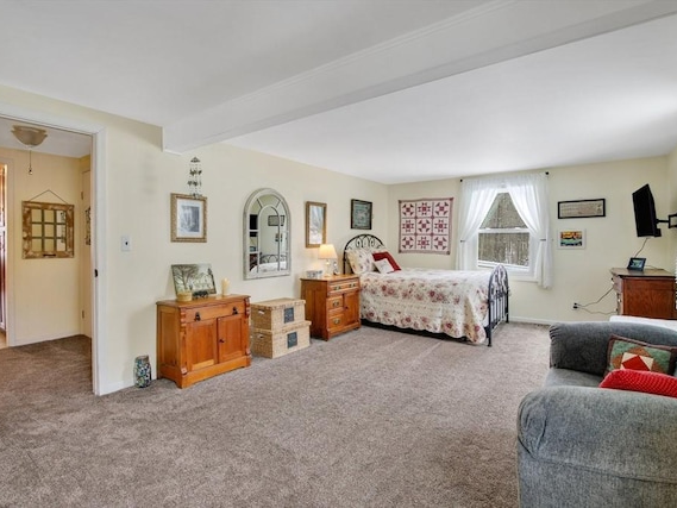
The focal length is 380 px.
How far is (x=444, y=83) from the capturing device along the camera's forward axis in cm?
256

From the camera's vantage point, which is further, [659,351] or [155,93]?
[155,93]

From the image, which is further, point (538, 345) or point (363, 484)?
point (538, 345)

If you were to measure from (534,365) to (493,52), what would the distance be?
10.1ft

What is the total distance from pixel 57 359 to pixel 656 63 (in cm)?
552

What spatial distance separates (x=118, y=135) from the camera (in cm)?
310

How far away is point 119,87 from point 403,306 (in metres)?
3.87

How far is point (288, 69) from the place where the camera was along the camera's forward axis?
2.34 m

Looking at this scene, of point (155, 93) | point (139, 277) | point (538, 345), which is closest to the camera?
point (155, 93)

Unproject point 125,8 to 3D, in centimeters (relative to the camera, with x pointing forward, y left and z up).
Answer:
(169, 98, 112)

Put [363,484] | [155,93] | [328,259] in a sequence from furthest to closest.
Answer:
[328,259] > [155,93] > [363,484]

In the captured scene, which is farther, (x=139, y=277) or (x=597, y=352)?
(x=139, y=277)

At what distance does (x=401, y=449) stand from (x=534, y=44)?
218 centimetres

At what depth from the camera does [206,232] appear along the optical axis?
3804 mm

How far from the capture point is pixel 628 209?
16.5ft

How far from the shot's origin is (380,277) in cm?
534

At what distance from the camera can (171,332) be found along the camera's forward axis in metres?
3.22

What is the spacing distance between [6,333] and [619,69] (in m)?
6.35

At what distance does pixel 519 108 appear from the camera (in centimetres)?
306

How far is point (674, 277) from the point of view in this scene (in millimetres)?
3496

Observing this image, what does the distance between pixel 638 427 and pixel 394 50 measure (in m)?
1.91

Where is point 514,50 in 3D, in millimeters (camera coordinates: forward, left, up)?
(1719, -793, 919)

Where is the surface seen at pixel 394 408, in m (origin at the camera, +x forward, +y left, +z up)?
(2.73, -0.40, -1.12)
